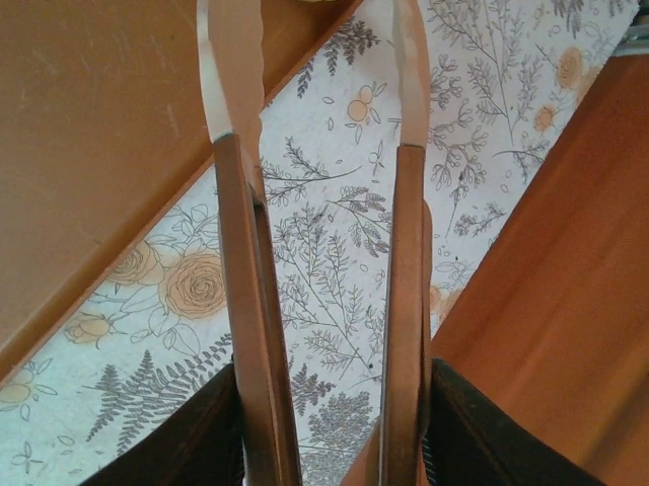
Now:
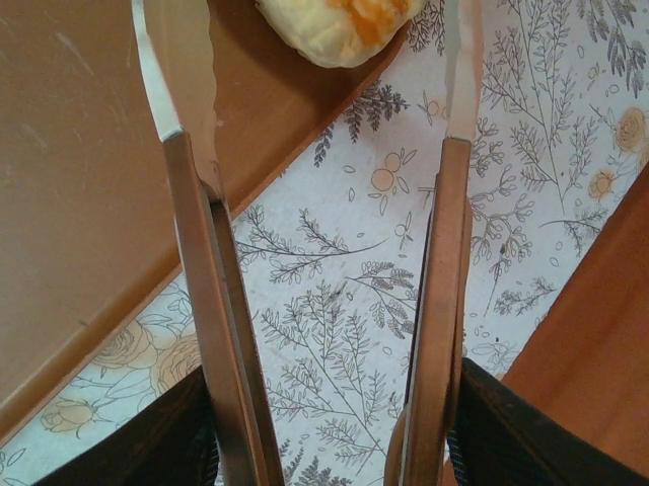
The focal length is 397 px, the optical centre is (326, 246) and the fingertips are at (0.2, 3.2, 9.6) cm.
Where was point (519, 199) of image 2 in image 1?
[475, 131]
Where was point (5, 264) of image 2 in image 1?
[24, 187]
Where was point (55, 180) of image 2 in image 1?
[66, 105]
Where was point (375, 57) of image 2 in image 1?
out of view
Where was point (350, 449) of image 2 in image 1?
[333, 356]
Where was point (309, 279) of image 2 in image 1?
[295, 202]
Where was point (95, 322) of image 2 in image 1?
[108, 241]
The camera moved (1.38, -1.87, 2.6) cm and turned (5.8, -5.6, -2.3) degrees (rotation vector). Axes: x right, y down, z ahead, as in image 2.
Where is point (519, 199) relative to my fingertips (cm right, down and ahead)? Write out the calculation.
In image 1: (475, 131)
Lens distortion: small
Corrected for the turn = (475, 131) rotated by (-5.8, 5.6, 2.3) degrees = (521, 176)
Shift in y = 176 - 199 = -23 px
Pixels from centre = 176 - 246 = -70 px
Depth = (focal length × move down - pixels from centre × move ahead) / shift = (397 × (-1.87) - (-70) × 2.6) / (-23) = (-742.39 - (-182)) / (-23) = -560.39 / (-23) = 24.4 cm
Right of the camera ≈ 12.0 cm
Down from the camera ≈ -2.9 cm
Offset = (right, down, depth) - fingertips = (12.0, -2.9, 24.4) - (0.2, 3.2, 9.6) = (11.8, -6.1, 14.8) cm
Between the fingers? no
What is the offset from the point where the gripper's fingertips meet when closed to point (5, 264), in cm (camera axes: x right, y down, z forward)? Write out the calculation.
In image 1: (24, 187)
Lens distortion: small
Corrected for the turn = (24, 187) rotated by (-5.8, 5.6, 2.3) degrees = (86, 220)
Shift in x = 86 - 5 = 81 px
Pixels from centre = 86 - 326 = -240 px
Depth = (focal length × move right - pixels from centre × move ahead) / shift = (397 × 1.38 - (-240) × 2.6) / 81 = (547.86 - (-624)) / 81 = 1171.86 / 81 = 14.5 cm
Right of the camera ≈ -11.9 cm
Down from the camera ≈ 0.7 cm
Offset = (right, down, depth) - fingertips = (-11.9, 0.7, 14.5) - (0.2, 3.2, 9.6) = (-12.1, -2.5, 4.9) cm
Between the fingers? no
